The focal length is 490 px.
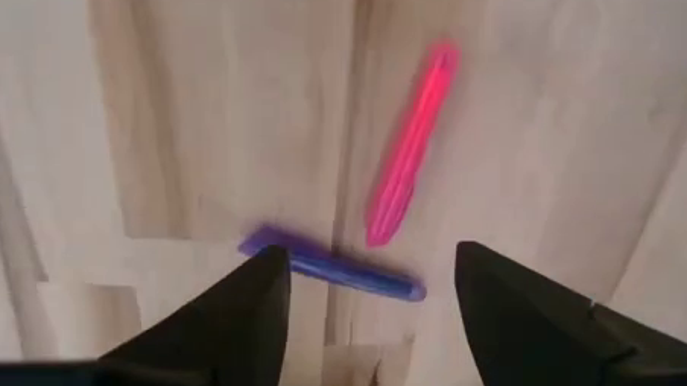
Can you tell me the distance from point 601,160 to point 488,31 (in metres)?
0.075

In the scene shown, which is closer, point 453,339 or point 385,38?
point 385,38

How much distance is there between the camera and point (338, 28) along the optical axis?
0.172m

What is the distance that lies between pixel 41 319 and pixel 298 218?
0.144m

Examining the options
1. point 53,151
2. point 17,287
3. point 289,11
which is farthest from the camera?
point 17,287

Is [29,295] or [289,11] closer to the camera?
[289,11]

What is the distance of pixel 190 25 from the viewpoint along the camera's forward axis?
0.170 metres

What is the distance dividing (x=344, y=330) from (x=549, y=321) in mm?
190

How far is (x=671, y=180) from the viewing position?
20.9 centimetres

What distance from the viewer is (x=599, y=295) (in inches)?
9.55

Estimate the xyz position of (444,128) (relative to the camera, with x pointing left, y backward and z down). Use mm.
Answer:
(-40, -194, -25)

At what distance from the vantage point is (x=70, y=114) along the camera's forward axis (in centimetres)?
18.6

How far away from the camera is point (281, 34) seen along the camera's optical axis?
6.81 inches

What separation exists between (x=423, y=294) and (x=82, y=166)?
0.526 ft

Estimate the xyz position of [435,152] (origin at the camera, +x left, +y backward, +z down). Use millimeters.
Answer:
(-37, -199, -16)

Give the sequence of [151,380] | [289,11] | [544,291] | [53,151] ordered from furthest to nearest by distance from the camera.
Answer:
1. [53,151]
2. [289,11]
3. [544,291]
4. [151,380]

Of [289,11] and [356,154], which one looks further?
[356,154]

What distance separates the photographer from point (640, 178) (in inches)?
8.19

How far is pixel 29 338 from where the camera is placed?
249 mm

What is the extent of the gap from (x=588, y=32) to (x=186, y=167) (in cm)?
16.1

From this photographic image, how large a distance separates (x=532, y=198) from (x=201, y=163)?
0.140 m

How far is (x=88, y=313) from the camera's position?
0.791ft

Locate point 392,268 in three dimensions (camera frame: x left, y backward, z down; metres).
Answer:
(-0.023, -0.230, 0.035)
